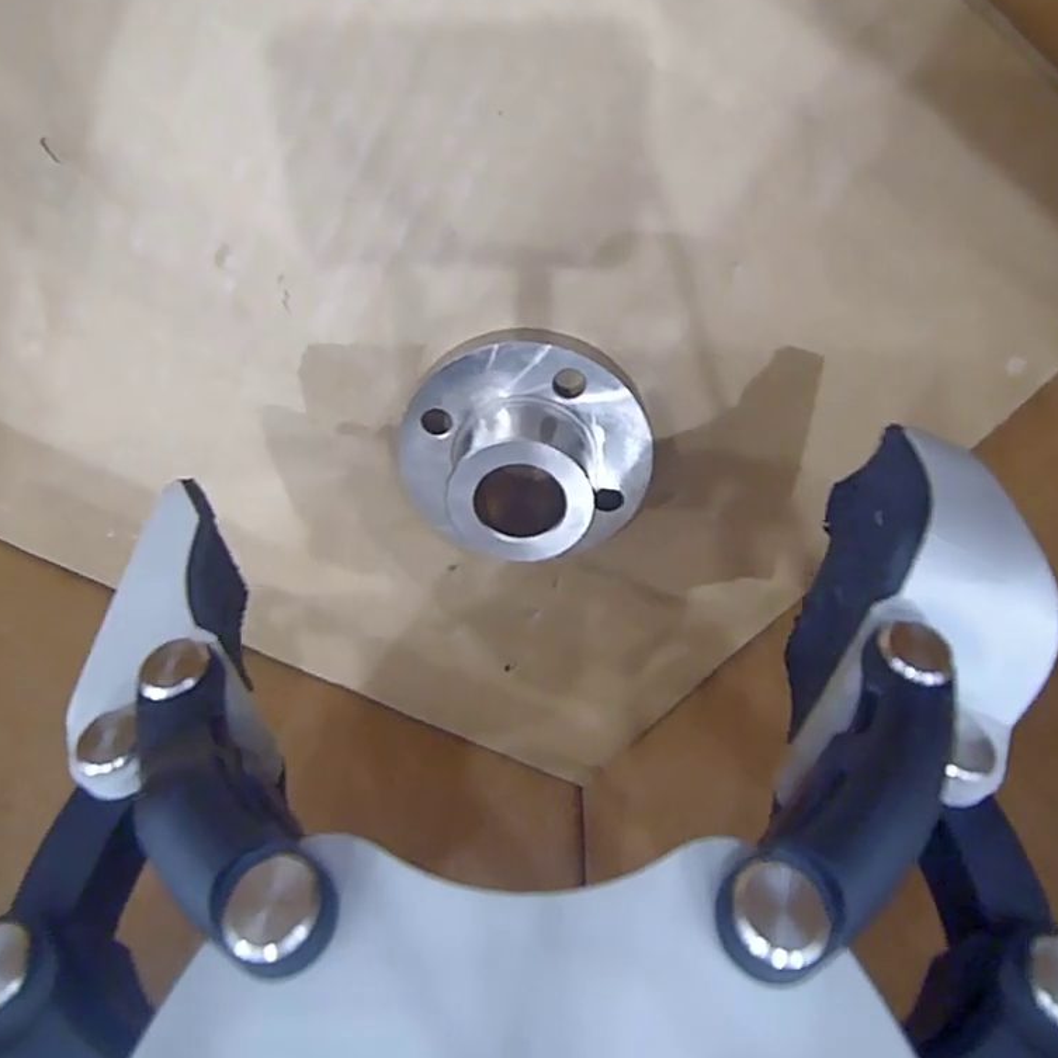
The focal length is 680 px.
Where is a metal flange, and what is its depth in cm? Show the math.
Location: (527, 457)
Edge pixels: (395, 445), (654, 445)
Size in pixels = 654 − 395 = 259 px
Real size ≈ 5.6 cm
Depth = focal length × real size / size in pixels = 680 × 5.6 / 259 = 14.7 cm
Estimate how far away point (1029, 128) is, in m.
0.114
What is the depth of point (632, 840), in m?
0.188
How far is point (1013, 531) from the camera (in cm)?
8.4
